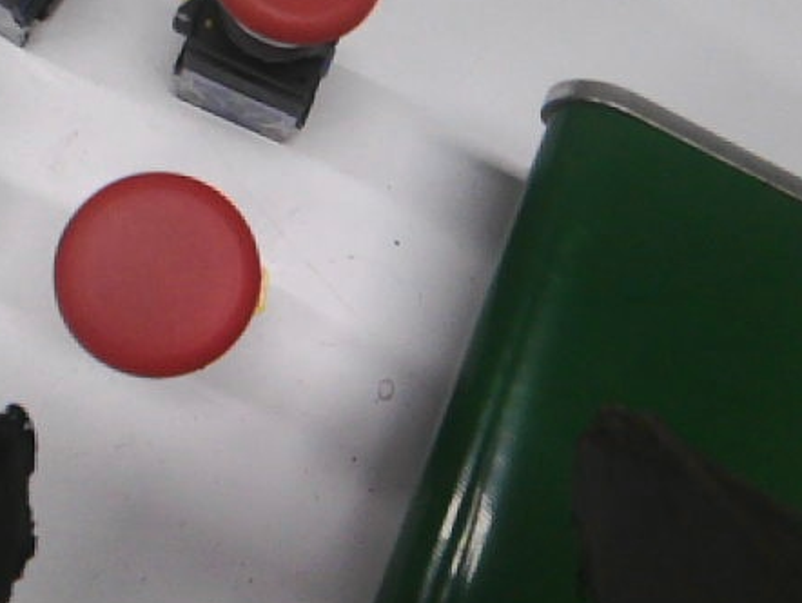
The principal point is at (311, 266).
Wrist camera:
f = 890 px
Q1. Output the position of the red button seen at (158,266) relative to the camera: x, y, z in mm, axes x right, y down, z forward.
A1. (-28, 0, 165)

